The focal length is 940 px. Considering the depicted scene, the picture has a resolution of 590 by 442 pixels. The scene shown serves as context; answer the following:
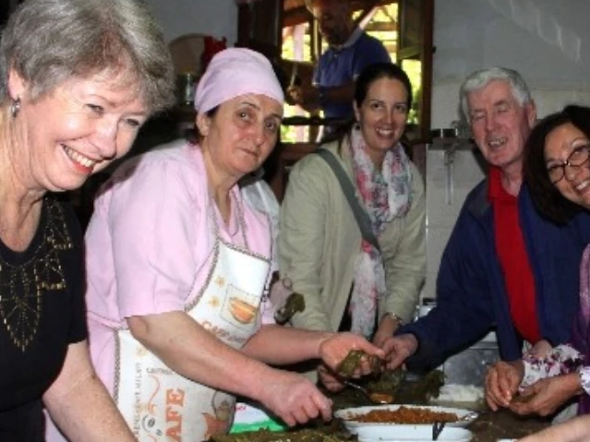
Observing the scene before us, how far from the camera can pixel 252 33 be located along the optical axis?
5446mm

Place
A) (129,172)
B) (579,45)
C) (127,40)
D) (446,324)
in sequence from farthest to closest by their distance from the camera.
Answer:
(579,45), (446,324), (129,172), (127,40)

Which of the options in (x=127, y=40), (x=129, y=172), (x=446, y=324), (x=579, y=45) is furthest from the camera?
(x=579, y=45)

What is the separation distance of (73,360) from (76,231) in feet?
0.84

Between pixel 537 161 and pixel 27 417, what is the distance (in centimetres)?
185

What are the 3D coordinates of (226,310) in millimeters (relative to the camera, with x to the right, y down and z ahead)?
(-175, 231, 2431)

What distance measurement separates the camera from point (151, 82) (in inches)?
63.1

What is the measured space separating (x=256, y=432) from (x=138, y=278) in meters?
0.56

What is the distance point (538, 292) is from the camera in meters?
3.30

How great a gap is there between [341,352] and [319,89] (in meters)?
2.99

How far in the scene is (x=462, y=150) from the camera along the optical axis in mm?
5455

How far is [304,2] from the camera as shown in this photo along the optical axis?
8205mm

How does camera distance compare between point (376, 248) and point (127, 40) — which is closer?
point (127, 40)

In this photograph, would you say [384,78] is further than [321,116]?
No

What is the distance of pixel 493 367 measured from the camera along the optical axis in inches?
110

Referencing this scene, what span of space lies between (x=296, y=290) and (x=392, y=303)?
22.0 inches

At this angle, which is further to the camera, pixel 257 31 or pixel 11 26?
pixel 257 31

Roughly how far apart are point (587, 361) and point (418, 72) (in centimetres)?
302

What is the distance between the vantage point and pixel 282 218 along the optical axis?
3996 millimetres

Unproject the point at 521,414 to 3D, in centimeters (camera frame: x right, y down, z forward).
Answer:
(66, 56, 265)

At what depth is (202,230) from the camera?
241 centimetres

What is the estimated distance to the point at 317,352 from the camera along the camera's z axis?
267 cm

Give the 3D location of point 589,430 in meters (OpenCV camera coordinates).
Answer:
(0.64, 0.46, 1.97)
